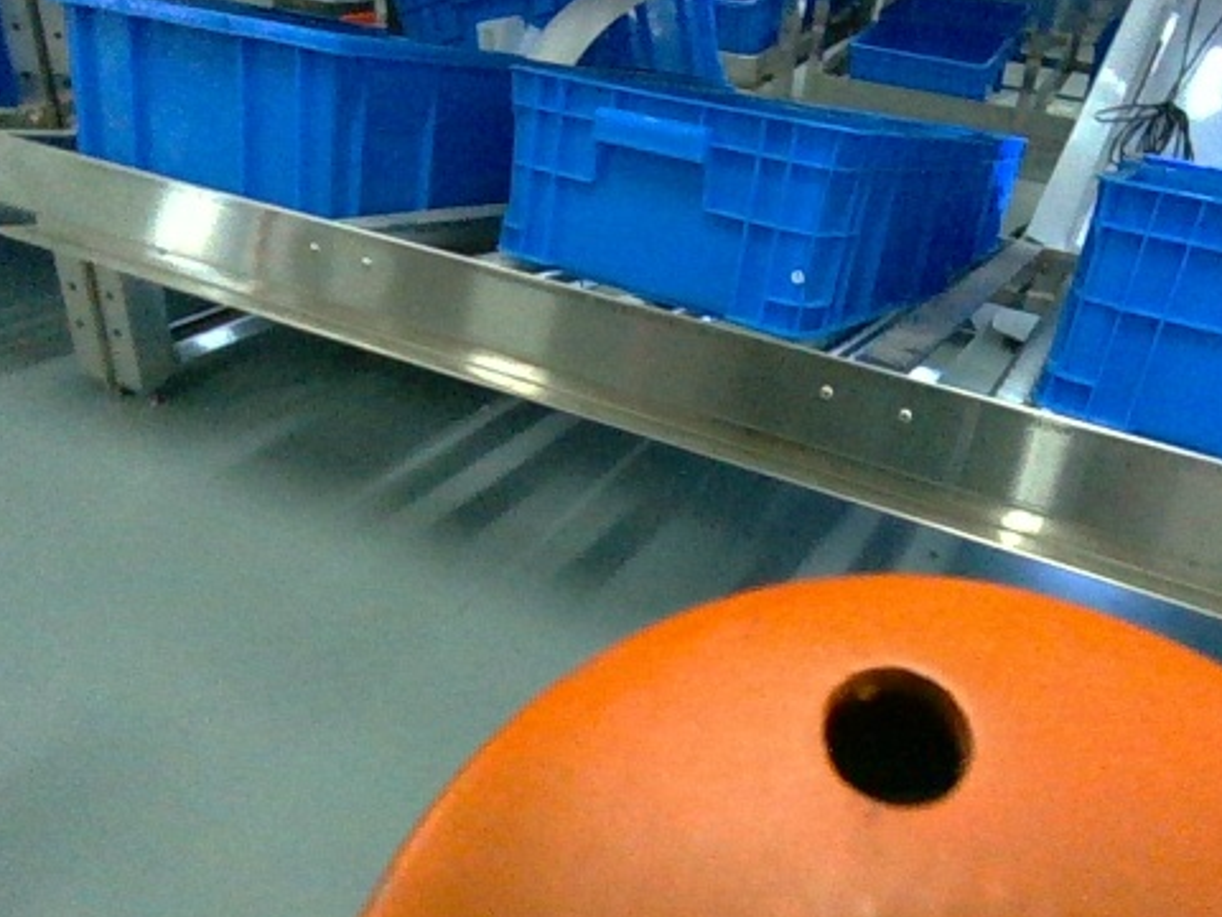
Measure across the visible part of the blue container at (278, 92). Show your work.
Actual span ≈ 16.7 cm
Edge pixels: (258, 198), (293, 15)
Span in pixels = √((293 − 258)² + (198 − 15)²) = 186 px
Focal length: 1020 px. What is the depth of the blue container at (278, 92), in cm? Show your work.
Depth = focal length × actual span / span in pixels = 1020 × 16.7 / 186 = 91.6 cm
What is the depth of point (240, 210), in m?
0.910
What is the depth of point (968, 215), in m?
1.097
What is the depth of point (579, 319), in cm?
79.0
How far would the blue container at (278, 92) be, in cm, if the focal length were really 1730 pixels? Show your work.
Depth = focal length × actual span / span in pixels = 1730 × 16.7 / 186 = 155.3 cm
